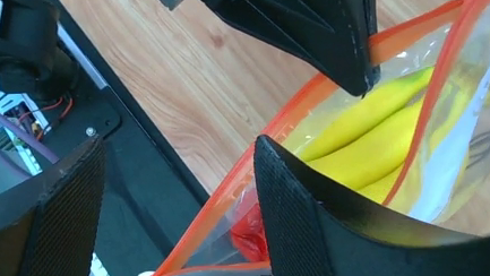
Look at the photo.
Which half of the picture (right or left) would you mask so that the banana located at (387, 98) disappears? right
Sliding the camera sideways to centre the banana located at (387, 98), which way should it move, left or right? right
